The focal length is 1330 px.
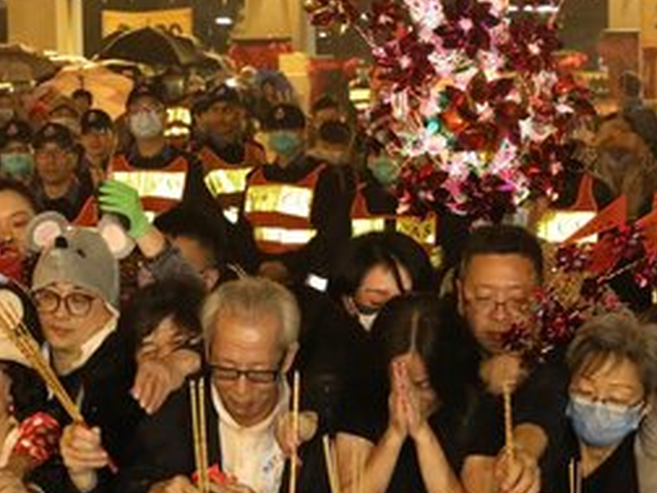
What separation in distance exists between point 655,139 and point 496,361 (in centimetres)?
621

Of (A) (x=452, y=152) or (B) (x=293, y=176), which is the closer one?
(A) (x=452, y=152)

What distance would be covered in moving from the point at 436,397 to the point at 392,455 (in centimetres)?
34

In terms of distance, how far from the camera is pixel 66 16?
20668 millimetres

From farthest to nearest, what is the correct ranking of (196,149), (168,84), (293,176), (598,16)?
(598,16), (168,84), (196,149), (293,176)

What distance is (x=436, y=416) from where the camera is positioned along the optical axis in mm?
3356

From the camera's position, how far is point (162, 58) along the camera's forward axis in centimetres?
1718

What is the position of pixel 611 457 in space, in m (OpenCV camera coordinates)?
(0.68, 0.51, 3.31)

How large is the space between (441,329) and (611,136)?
4595mm

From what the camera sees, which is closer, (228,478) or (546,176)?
(228,478)

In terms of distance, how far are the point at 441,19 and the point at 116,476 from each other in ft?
5.59

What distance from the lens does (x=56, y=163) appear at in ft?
23.1

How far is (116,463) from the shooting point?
332cm

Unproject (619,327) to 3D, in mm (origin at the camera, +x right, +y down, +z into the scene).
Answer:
(707, 194, 3320)

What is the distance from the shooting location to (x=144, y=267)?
4847 mm

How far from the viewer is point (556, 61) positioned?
14.0 ft

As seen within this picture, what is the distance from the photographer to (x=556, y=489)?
327 centimetres

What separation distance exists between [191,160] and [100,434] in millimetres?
4510

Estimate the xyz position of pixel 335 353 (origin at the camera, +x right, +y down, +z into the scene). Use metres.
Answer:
(0.02, 0.31, 3.91)

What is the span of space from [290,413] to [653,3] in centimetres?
990

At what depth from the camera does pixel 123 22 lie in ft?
60.1

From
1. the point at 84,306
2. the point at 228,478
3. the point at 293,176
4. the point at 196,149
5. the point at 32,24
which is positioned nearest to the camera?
the point at 228,478
